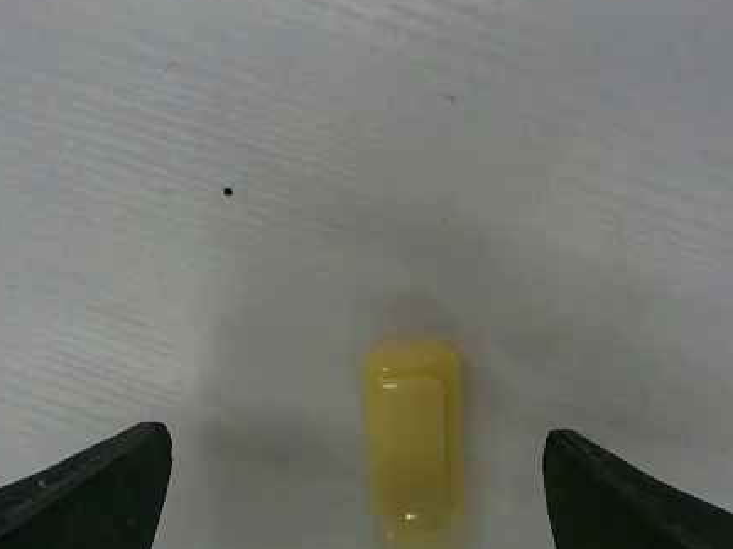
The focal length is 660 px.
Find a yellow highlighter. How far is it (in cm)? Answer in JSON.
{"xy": [411, 379], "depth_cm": 15.0}
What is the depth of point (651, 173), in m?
0.15
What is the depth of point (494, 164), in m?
0.15
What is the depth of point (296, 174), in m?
0.15
